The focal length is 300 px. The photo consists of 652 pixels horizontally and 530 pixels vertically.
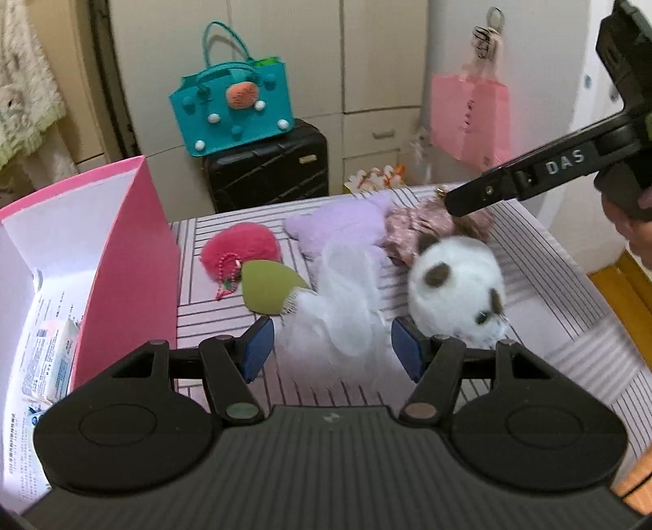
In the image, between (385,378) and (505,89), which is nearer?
(385,378)

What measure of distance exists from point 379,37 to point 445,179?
22.38 inches

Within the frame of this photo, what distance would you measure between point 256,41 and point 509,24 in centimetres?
73.4

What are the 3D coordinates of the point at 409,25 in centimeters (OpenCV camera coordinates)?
(28.5, -80.3, 83.7)

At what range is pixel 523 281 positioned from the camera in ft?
0.819

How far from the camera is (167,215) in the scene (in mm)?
972

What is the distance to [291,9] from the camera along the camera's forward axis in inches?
27.13

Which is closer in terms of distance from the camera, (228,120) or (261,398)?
(261,398)

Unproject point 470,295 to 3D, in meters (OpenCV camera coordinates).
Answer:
(0.082, 0.026, 0.162)

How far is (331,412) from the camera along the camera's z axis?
2.22 inches

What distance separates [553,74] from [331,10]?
672 millimetres

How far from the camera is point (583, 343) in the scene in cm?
19.2

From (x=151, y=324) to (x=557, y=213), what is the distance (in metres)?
0.964

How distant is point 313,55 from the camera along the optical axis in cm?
82.0

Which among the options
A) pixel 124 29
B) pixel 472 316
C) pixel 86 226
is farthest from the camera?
pixel 124 29

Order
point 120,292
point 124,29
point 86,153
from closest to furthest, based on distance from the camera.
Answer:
point 120,292 < point 124,29 < point 86,153

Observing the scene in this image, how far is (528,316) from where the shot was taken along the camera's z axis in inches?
8.64

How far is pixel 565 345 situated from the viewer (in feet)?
0.635

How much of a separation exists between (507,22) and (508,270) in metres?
0.787

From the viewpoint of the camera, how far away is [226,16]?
0.638m

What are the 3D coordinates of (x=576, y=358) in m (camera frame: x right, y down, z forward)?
(0.210, 0.091, 0.182)

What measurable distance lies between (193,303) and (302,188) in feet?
2.214

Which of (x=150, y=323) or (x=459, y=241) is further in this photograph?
(x=459, y=241)
